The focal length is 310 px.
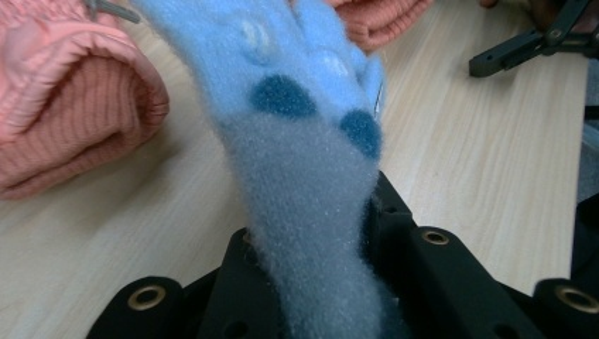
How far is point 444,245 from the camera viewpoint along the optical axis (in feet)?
0.235

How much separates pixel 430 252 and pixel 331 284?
23mm

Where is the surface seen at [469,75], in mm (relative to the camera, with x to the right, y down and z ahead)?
(127, -70, 227)

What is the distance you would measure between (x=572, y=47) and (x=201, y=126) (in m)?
0.233

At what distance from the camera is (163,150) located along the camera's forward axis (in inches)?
6.21

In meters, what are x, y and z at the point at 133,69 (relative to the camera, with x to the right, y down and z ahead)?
(-0.068, -0.041, 0.124)

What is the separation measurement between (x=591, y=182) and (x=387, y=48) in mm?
1237

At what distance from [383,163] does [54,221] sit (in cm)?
16.7

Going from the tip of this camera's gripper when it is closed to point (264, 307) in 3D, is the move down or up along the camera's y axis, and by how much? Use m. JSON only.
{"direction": "down", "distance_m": 0.018}

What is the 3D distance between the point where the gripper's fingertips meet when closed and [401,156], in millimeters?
91

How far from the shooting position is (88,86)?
0.117m

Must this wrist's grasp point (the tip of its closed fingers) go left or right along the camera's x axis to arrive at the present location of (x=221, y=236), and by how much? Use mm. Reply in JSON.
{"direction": "left", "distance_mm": 47}

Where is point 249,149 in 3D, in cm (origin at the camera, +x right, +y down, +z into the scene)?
(-1.2, -0.5, 7.3)

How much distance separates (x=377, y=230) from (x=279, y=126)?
3.7 cm

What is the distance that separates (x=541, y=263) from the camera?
0.178 m

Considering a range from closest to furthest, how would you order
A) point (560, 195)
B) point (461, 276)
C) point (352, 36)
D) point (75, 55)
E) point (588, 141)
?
1. point (461, 276)
2. point (75, 55)
3. point (352, 36)
4. point (560, 195)
5. point (588, 141)

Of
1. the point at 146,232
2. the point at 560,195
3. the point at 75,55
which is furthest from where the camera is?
the point at 560,195

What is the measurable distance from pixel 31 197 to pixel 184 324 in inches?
4.83

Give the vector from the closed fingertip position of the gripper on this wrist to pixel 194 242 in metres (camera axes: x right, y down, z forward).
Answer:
(-0.059, 0.027, 0.030)

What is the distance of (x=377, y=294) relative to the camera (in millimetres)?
72

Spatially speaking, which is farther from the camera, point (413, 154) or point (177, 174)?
point (413, 154)

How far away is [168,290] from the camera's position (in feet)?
0.209

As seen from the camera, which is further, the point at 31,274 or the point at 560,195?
the point at 560,195

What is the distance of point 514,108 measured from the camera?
0.735 ft

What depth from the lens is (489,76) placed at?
0.232 m

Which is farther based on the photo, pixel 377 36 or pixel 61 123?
pixel 377 36

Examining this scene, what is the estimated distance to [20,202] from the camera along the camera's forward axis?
0.442 ft
